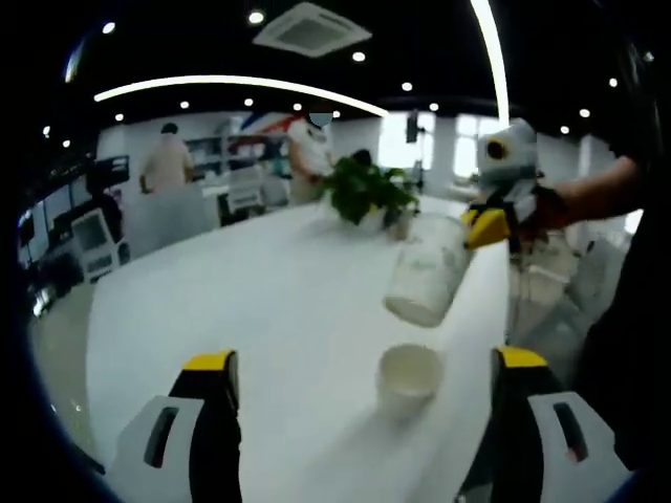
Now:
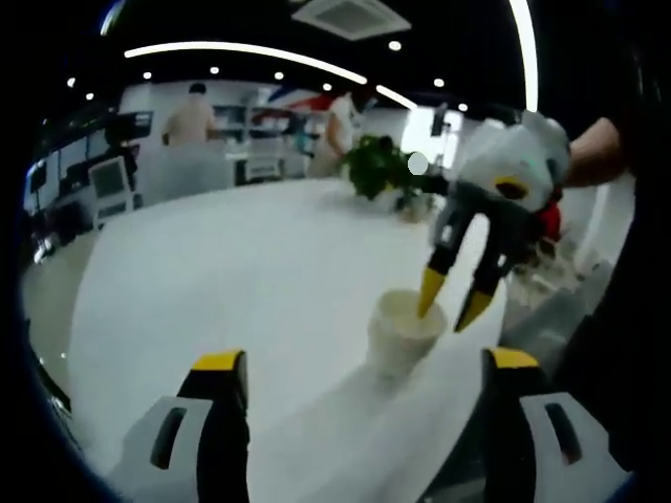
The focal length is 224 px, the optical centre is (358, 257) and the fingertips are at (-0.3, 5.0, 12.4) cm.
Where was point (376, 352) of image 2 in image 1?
[385, 400]
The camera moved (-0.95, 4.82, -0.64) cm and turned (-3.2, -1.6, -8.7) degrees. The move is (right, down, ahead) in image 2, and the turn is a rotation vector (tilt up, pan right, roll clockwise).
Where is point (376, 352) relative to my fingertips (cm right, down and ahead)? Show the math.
Same point in image 1: (385, 400)
Lens distortion: too large to triangulate
Estimated depth ≈ 21.5 cm
Right of the camera ≈ 1.9 cm
Down from the camera ≈ 9.8 cm
Offset = (right, down, depth) - fingertips = (1.9, 9.8, 21.5) - (-0.3, 5.0, 12.4) = (2.2, 4.8, 9.1) cm
Between the fingers? no
